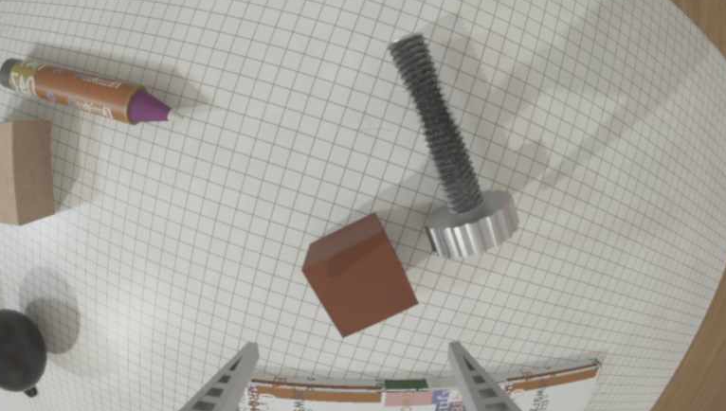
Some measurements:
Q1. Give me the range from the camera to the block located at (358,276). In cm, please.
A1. 12.8 cm.

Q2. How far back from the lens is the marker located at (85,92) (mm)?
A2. 122 mm.

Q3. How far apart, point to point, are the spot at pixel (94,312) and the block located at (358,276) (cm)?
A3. 16.6 cm.

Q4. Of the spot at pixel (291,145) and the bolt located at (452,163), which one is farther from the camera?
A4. The spot at pixel (291,145).

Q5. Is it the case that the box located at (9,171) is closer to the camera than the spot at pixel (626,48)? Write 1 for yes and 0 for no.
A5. 1

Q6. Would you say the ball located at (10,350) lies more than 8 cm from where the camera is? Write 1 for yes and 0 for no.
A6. 1

